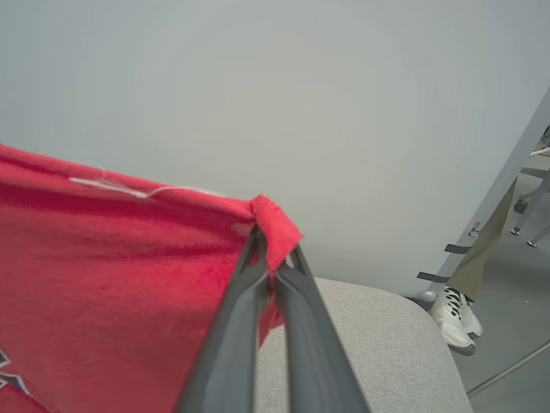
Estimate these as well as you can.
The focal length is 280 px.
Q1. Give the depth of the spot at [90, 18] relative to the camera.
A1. 48.6 cm

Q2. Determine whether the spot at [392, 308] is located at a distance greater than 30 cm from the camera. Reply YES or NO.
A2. YES

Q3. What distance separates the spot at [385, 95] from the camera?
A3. 46.4 cm

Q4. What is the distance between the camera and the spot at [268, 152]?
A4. 56.3 cm

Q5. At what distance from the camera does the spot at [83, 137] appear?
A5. 64.3 cm

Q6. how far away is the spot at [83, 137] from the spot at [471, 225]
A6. 87.0 cm

